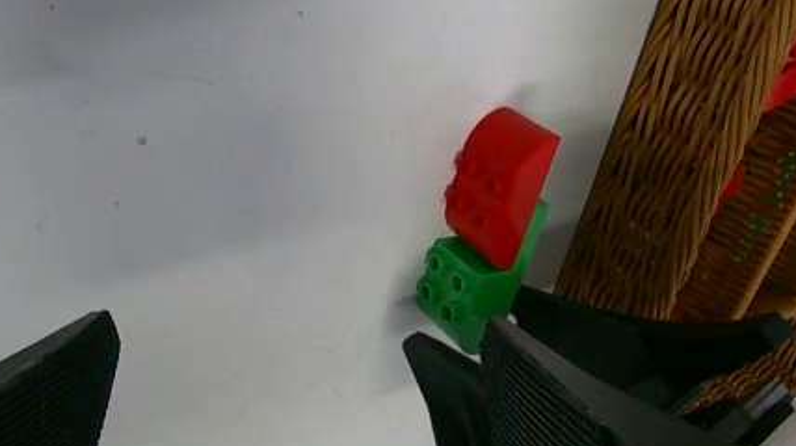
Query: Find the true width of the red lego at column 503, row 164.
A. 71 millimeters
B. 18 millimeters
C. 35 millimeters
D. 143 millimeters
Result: C.
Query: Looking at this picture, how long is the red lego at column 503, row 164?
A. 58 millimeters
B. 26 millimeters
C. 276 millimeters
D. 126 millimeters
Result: A.
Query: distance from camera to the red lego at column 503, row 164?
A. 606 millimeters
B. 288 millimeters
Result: B.
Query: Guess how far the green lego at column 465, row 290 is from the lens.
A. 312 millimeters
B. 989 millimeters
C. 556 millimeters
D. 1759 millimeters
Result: A.
